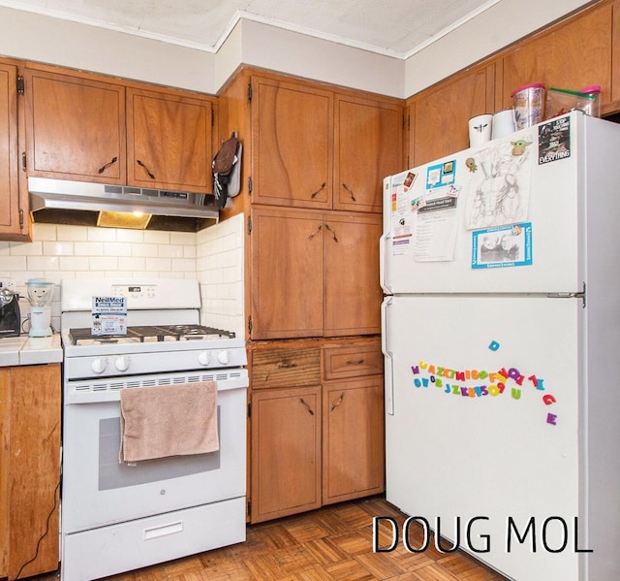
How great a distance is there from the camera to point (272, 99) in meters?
2.37

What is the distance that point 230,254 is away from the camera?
8.19ft

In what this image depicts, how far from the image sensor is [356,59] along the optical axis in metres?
2.57

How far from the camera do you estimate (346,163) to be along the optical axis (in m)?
2.55

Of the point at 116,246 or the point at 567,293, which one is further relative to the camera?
the point at 116,246

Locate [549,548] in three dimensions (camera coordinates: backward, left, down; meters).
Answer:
(-1.67, -0.83, 0.89)

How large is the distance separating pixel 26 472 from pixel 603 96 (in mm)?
2621

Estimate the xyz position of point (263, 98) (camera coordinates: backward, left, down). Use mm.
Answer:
(-2344, 228, -932)

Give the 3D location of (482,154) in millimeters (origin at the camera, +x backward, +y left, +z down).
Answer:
(-1910, -685, -537)

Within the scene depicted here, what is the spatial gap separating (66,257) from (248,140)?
3.97 ft

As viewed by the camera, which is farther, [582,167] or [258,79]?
[258,79]

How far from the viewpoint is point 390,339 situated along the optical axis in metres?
2.47

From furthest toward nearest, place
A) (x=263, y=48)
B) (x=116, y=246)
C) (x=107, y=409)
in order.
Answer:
(x=116, y=246), (x=263, y=48), (x=107, y=409)

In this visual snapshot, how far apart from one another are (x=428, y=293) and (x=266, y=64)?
4.41 ft

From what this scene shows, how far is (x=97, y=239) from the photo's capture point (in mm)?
2707

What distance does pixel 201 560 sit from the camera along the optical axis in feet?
6.86

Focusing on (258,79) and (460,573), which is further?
(258,79)

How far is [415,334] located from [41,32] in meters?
2.25

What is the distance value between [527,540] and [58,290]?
2492 mm

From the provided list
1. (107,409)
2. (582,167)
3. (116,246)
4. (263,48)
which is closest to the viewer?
(582,167)

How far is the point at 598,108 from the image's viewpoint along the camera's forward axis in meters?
1.75

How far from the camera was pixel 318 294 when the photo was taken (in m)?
2.47

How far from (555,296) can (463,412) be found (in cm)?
66
